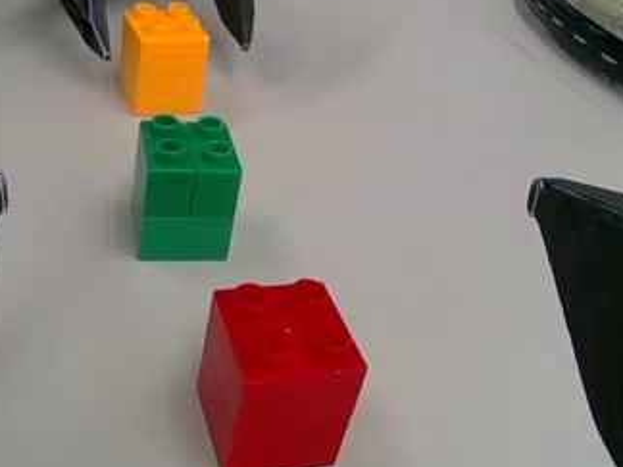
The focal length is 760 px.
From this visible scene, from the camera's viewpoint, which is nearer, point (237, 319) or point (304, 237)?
point (237, 319)

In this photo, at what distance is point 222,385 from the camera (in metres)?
0.19

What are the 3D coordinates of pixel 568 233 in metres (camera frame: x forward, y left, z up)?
(0.097, -0.031, 0.000)

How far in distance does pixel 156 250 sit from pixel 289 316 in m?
0.07

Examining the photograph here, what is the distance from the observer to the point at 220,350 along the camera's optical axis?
18.8 centimetres

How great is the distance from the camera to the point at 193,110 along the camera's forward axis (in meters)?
0.33

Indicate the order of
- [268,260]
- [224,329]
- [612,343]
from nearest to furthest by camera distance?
1. [612,343]
2. [224,329]
3. [268,260]

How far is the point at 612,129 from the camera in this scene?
1.313 feet

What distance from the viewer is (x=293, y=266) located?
263mm

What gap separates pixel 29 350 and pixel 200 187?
0.230ft

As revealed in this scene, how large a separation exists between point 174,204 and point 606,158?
0.751 feet

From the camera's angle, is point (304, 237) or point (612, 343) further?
point (304, 237)

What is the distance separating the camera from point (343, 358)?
0.18m

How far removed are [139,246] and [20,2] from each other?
22.8 cm

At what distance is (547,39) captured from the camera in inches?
19.67

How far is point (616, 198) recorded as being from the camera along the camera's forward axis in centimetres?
9.2

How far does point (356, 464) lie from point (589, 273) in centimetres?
12.5

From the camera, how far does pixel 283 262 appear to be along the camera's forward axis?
0.866 feet

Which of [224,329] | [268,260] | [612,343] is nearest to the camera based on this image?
[612,343]

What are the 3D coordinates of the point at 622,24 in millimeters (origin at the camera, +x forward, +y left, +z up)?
(466, -185, 127)

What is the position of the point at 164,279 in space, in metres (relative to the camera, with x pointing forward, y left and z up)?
(0.245, 0.048, -0.015)

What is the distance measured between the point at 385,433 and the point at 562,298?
12.3 centimetres
